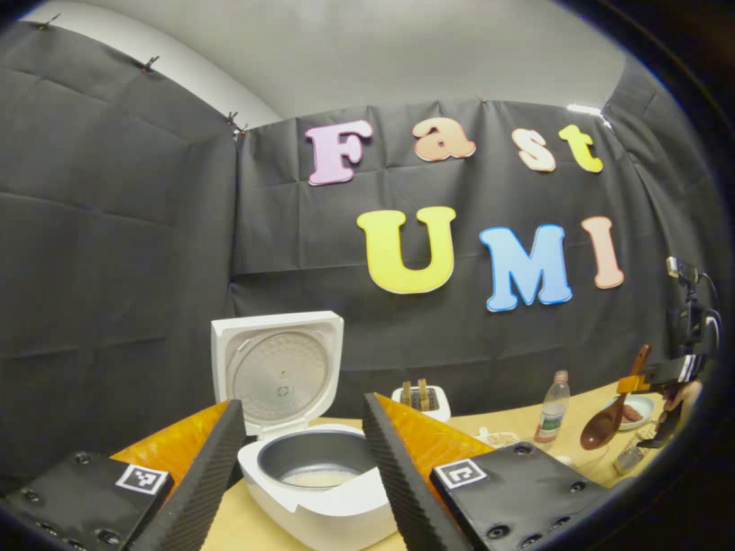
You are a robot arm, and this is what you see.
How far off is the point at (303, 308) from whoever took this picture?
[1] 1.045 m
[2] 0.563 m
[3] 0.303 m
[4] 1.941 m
[1] 1.045 m
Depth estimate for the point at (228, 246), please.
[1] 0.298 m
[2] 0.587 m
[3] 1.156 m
[3] 1.156 m
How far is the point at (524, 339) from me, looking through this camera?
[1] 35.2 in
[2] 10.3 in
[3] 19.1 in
[1] 35.2 in
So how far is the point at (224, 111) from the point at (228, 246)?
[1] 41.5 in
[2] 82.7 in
[1] 41.5 in
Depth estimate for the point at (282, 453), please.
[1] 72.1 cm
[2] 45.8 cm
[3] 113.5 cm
[2] 45.8 cm
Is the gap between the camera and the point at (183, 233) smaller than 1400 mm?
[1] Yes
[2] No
[1] Yes
